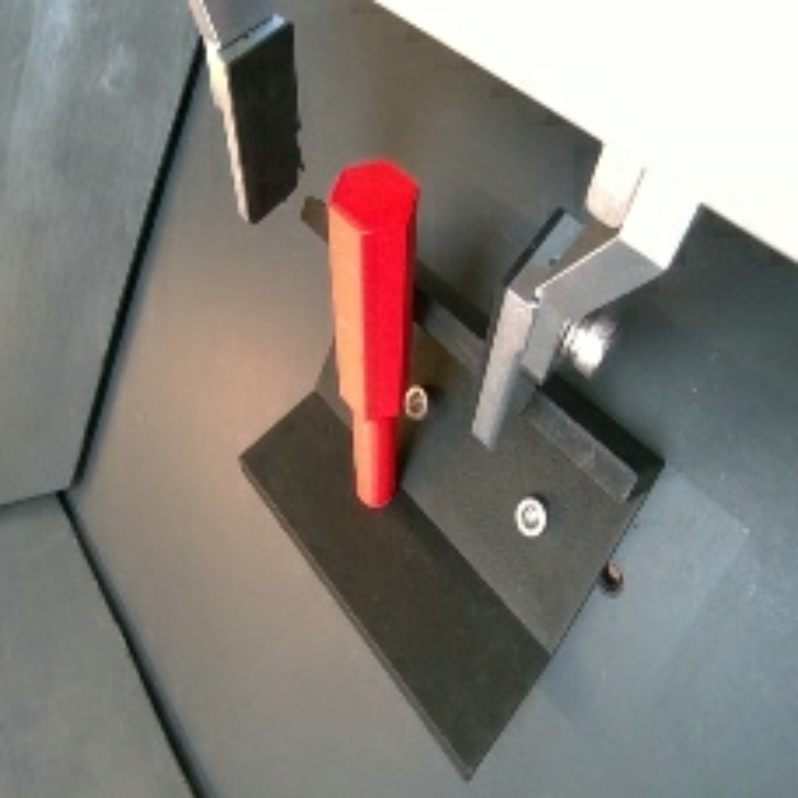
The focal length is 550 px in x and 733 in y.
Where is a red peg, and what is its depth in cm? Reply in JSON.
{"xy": [372, 204], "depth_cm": 12.9}
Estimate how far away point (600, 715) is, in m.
0.173
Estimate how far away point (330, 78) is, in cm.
24.1
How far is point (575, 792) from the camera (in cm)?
17.7
